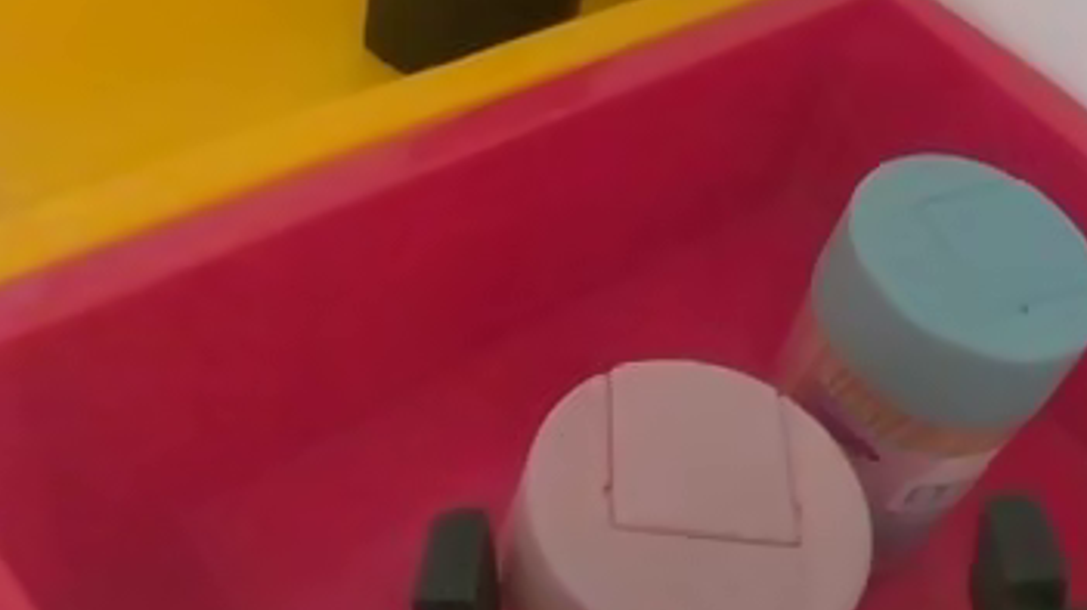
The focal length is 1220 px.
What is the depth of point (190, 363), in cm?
19.9
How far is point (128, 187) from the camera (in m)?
0.19
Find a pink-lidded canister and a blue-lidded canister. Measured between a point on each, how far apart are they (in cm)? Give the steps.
Pink-lidded canister: pixel (685, 549), depth: about 16.0 cm
Blue-lidded canister: pixel (961, 292), depth: about 20.5 cm
Difference across the image: about 5.8 cm
Depth difference = 20.5 - 16.0 = 4.5 cm
Straight-line distance = sqrt(difference across the image^2 + depth difference^2) = sqrt(5.8^2 + 4.5^2) = 7.3 cm
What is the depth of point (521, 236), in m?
0.25
